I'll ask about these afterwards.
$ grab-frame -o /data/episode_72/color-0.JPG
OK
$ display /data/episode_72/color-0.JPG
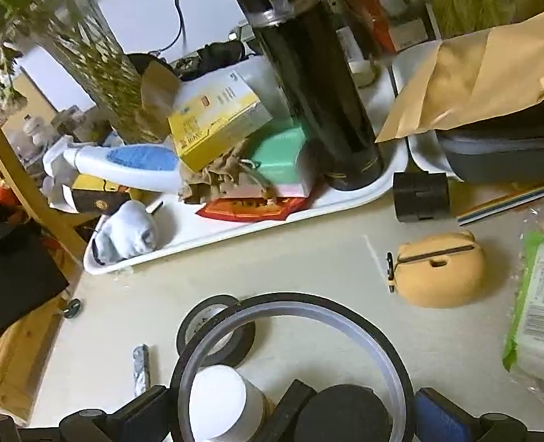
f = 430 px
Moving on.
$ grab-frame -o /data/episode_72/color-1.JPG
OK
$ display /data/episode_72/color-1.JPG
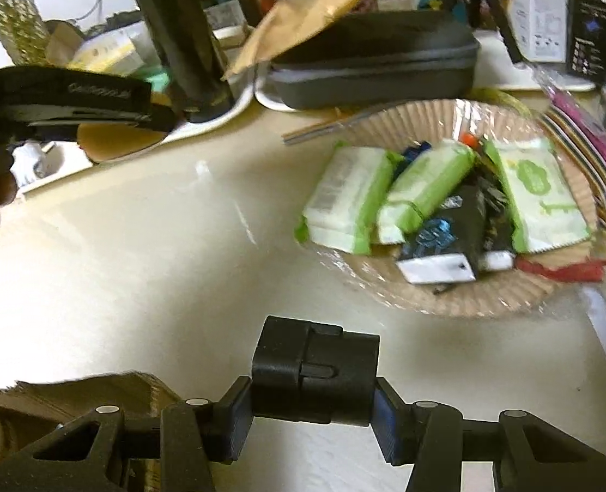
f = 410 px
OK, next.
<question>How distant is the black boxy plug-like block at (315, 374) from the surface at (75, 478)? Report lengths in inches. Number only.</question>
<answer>3.4</answer>
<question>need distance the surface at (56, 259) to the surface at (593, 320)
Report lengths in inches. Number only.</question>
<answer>19.3</answer>
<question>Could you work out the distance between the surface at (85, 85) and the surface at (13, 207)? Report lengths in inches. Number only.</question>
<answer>17.0</answer>
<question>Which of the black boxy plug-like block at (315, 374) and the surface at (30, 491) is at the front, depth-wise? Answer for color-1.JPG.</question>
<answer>surface at (30, 491)</answer>
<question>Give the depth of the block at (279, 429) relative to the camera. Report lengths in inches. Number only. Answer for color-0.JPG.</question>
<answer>9.6</answer>
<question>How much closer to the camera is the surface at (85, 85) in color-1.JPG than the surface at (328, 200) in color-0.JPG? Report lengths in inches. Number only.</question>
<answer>10.4</answer>
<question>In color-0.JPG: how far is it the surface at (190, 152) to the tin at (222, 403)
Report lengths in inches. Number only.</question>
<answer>9.8</answer>
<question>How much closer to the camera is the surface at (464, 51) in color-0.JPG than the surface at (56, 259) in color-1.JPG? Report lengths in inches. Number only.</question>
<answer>2.9</answer>
